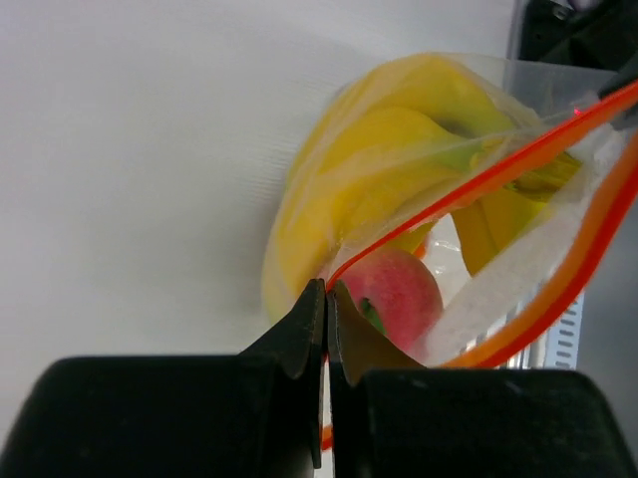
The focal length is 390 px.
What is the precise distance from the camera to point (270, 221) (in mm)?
339

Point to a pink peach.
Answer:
(399,294)

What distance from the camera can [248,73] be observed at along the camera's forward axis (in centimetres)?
34.8

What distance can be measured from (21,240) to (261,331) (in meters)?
0.197

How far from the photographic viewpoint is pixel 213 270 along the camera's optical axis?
1.064 feet

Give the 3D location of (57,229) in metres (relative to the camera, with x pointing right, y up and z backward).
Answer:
(-0.207, 0.008, -0.299)

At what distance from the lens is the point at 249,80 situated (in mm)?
348

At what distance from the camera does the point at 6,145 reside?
0.297 m

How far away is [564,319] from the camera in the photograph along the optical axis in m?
0.402

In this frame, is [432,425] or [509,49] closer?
[432,425]

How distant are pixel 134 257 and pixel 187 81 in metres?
0.157

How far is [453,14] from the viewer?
0.408 meters

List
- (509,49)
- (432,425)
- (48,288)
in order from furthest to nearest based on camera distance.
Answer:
(509,49), (48,288), (432,425)

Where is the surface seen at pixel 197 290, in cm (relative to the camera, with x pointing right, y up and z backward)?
(-10.4, -4.2, -32.0)

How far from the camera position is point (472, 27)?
0.412 meters

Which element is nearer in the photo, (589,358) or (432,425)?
(432,425)

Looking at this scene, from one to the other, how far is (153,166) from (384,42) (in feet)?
0.824

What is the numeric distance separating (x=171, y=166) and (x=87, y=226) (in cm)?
8.1
